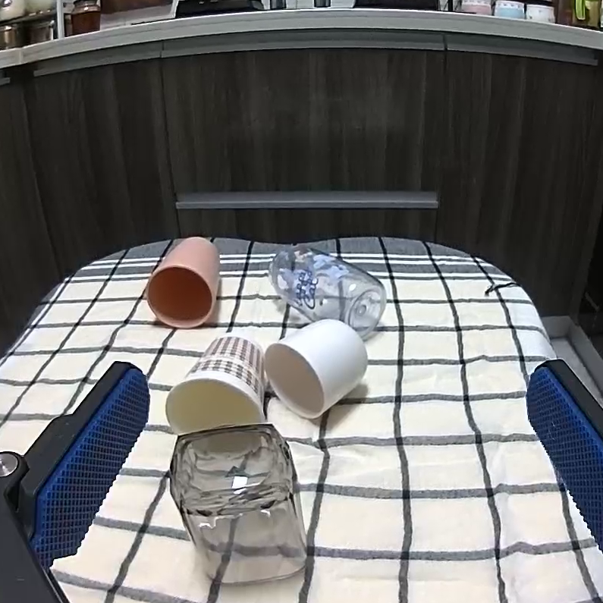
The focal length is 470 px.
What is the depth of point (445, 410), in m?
0.364
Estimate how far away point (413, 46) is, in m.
0.893
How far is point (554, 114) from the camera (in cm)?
93.7
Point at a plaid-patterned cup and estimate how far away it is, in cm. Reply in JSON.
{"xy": [218, 391], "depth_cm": 30.2}
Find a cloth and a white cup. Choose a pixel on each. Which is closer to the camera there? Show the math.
Cloth: at (454, 573), depth ~ 22.5 cm
White cup: at (320, 363), depth ~ 34.0 cm
Depths: 22.5 < 34.0
Closer to the camera: cloth
